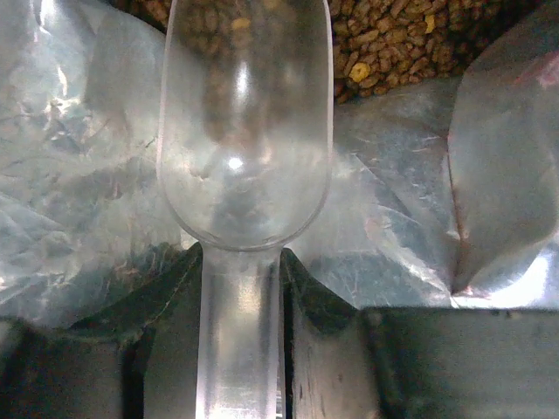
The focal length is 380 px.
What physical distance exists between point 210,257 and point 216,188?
2.4 centimetres

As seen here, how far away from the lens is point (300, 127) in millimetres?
139

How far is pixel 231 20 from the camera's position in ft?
0.42

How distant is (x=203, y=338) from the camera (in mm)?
127

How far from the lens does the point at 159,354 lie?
0.08 m

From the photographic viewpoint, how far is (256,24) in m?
0.13

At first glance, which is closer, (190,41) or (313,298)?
(313,298)

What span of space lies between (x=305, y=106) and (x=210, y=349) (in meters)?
0.09

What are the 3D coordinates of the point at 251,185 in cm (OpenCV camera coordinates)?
(-1.1, -0.9, 13.6)

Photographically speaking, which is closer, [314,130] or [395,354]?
[395,354]

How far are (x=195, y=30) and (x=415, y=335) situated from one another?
0.13 metres

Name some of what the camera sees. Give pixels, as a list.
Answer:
- pet food (397, 35)
- clear scoop (244, 131)

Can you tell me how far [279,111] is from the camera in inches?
5.45

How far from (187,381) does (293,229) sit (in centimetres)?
5.9

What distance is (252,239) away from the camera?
0.433 ft

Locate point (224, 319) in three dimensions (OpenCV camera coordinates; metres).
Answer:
(-0.019, 0.038, 0.127)

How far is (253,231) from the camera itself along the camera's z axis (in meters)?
0.13

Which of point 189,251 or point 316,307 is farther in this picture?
point 189,251
